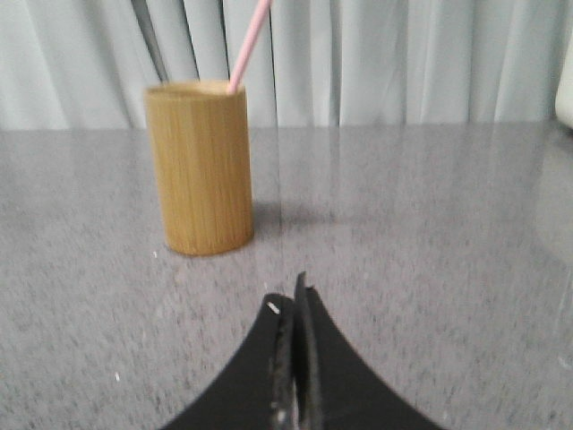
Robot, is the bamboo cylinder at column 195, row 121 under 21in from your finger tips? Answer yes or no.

Yes.

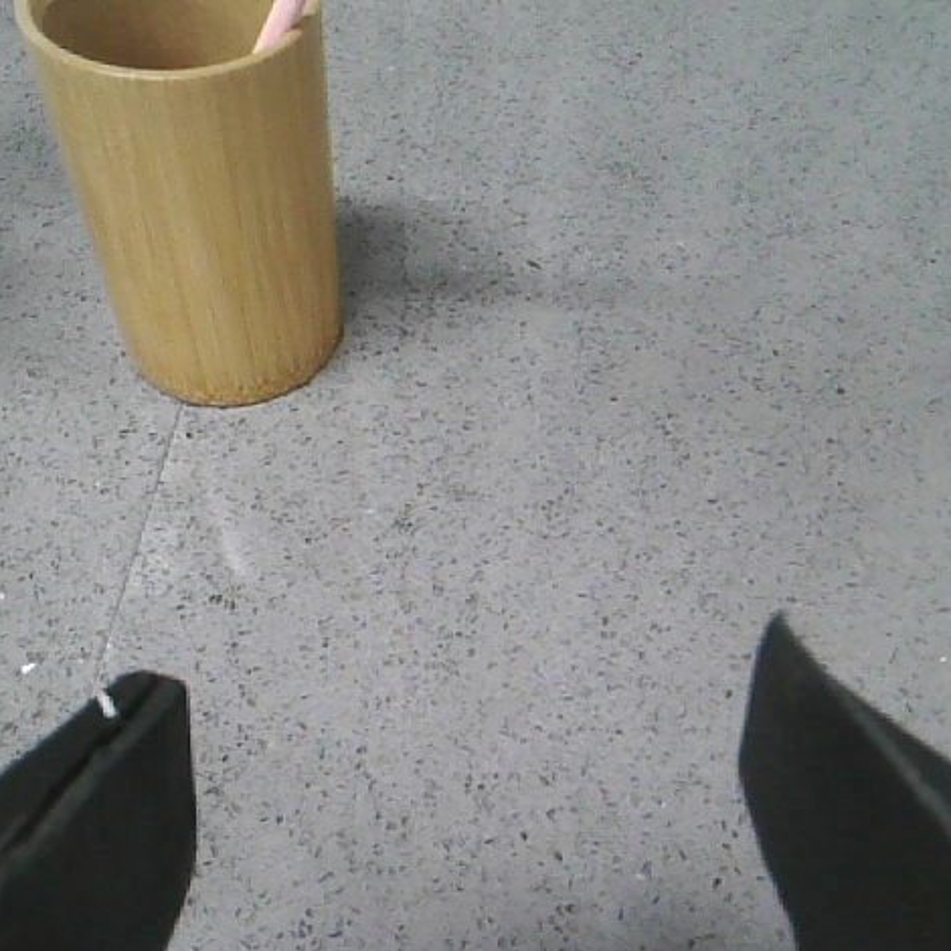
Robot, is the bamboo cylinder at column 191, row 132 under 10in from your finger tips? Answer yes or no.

Yes.

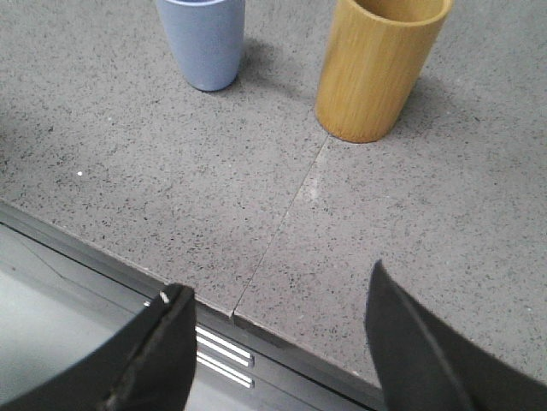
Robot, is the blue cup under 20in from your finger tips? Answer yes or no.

Yes.

